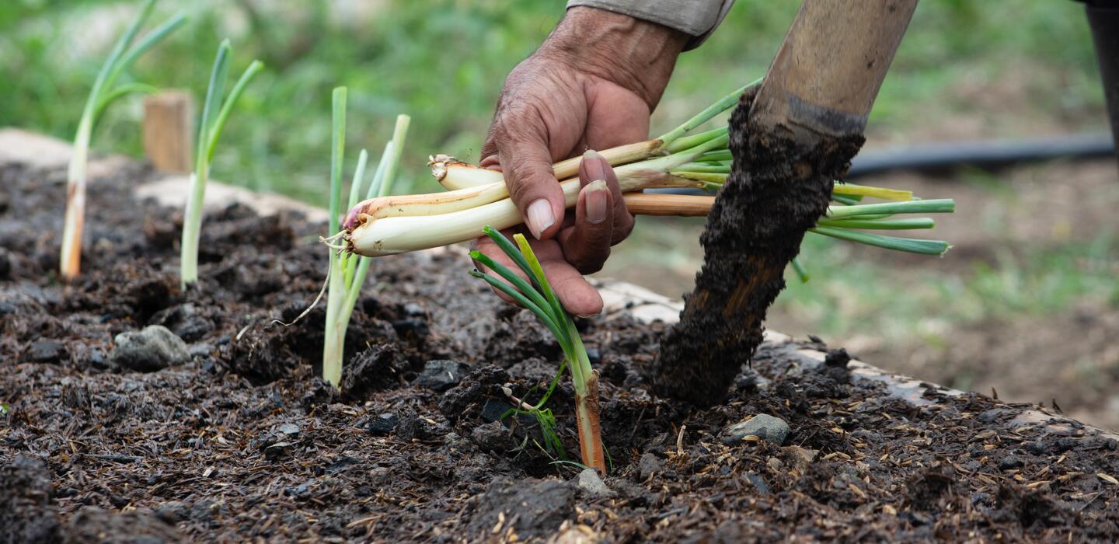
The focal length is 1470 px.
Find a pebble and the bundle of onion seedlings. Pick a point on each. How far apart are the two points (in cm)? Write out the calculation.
Pebble: pixel (149, 350), depth ≈ 85.6 cm
Bundle of onion seedlings: pixel (636, 176), depth ≈ 79.5 cm
Offset in the image plane ≈ 29.7 cm
Depth offset = 85.6 - 79.5 = 6.1 cm
Distance = sqrt(offset in the image plane^2 + depth offset^2) = sqrt(29.7^2 + 6.1^2) = 30.3 cm
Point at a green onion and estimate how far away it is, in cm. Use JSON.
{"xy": [343, 259], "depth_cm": 82.3}
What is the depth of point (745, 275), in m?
0.726
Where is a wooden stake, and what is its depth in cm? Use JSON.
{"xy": [169, 131], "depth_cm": 139.3}
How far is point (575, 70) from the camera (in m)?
0.865
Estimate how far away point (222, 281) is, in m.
0.997
